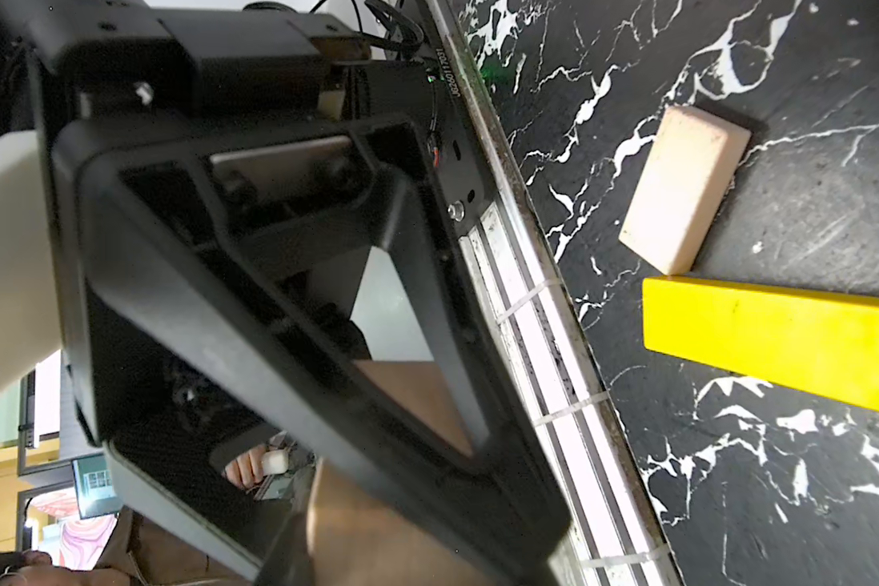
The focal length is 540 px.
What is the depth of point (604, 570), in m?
0.290
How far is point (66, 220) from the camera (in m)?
0.091
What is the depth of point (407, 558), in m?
0.074
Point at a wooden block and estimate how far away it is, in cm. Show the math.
Position in the image: (840, 347)
Endpoints: (777, 383), (787, 289)
Span in pixels = √((787 - 777)² + (383 - 289)²) = 95 px
True span ≈ 3.1 cm
Distance from the camera = focal length · true span / span in pixels = 540 · 3.1 / 95 = 17.6 cm
